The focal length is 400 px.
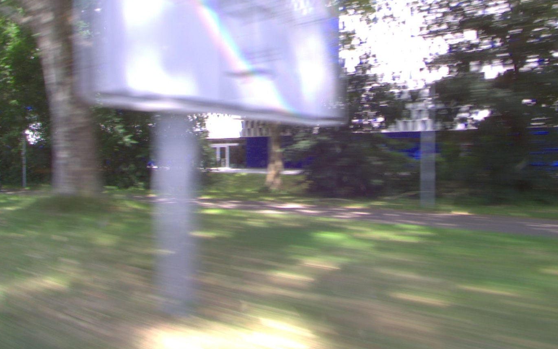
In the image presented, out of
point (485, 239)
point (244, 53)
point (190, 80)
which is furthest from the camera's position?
point (485, 239)

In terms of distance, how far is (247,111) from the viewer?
417 centimetres

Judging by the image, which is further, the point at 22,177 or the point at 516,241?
the point at 22,177

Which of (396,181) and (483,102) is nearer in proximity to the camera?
(483,102)

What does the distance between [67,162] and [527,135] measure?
15689 mm

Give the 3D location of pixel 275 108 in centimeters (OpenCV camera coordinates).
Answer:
(-4, -72, 450)

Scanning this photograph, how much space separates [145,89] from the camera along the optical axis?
129 inches

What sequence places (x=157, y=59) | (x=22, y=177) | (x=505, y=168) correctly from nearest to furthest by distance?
(x=157, y=59) → (x=505, y=168) → (x=22, y=177)

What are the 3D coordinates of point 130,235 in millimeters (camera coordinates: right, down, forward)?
(-2374, 930, 6627)

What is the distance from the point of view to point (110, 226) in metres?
7.09

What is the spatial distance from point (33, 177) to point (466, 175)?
3229 centimetres

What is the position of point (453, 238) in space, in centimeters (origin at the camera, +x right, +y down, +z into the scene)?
(311, 109, 695)

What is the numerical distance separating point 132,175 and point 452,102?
66.1 feet

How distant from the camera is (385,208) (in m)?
13.5

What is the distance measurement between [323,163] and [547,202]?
8995 millimetres

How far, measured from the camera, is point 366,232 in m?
7.34

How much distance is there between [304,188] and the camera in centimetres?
2592

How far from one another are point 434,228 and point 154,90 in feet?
21.3

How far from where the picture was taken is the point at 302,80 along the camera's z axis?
16.1ft

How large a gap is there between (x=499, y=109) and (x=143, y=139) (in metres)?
21.5

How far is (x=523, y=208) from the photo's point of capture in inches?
510

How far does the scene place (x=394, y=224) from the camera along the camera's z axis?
28.4ft

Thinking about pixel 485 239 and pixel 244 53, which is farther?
pixel 485 239
